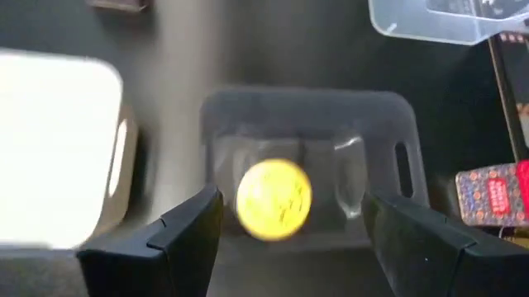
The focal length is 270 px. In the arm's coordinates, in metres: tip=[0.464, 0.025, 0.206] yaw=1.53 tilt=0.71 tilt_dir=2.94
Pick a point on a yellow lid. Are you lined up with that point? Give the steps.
Yellow lid: pixel (274, 199)
Going straight down, the gripper lands at: (268, 217)
Error right in the picture ≈ 0.005 m
Error up in the picture ≈ 0.011 m
Picture right, in the arm's axes = (cos(yaw), sin(yaw)) = (cos(1.53), sin(1.53)) = (0.041, 0.999)
Picture up, in the arm's axes = (-sin(yaw), cos(yaw)) = (-0.999, 0.041)
Move = error right × picture right + error up × picture up = 0.005 × (0.041, 0.999) + 0.011 × (-0.999, 0.041) = (-0.011, 0.005) m
New position = tip + move = (0.464, 0.025) + (-0.011, 0.005) = (0.453, 0.030) m
Distance to move = √((-0.011)² + 0.005²) = 0.012 m
Lined up (within 0.02 m)? 0.012 < 0.02, so yes
